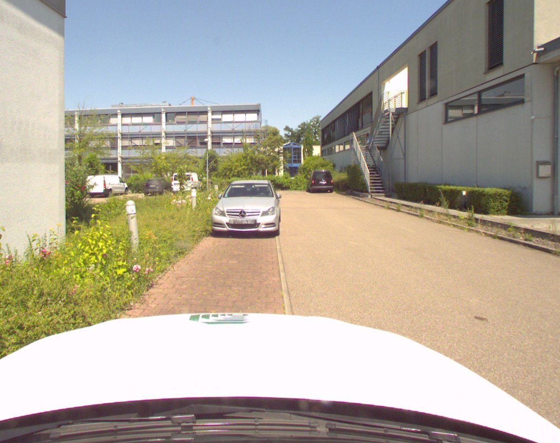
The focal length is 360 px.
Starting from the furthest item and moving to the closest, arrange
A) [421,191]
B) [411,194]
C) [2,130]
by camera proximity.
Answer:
[411,194], [421,191], [2,130]

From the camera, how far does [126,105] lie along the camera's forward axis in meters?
50.3

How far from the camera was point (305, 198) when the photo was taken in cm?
2540

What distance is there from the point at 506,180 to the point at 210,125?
3525 cm

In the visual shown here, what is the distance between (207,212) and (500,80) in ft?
38.0

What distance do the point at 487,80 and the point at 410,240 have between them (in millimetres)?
9264

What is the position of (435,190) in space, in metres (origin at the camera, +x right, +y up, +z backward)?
(6.41, 1.42, -16.94)

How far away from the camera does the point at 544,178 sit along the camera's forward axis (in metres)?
13.1

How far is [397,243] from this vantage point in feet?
29.6

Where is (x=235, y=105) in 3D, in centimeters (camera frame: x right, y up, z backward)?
(-561, 1420, -4373)

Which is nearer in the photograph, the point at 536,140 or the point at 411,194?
the point at 536,140

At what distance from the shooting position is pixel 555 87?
41.3 feet

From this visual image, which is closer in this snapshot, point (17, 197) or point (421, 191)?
point (17, 197)

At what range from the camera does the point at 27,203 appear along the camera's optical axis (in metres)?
8.32

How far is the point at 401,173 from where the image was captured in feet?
80.0

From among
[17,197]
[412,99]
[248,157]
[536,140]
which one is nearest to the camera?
[17,197]

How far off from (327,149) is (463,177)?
36.2 metres

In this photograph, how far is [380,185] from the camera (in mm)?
28887

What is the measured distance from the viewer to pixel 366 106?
32.3 metres

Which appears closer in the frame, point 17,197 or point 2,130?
point 2,130

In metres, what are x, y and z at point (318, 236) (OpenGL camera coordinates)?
(0.88, -0.33, -9.80)

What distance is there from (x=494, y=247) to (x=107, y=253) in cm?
799

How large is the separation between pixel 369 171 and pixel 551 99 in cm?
1545
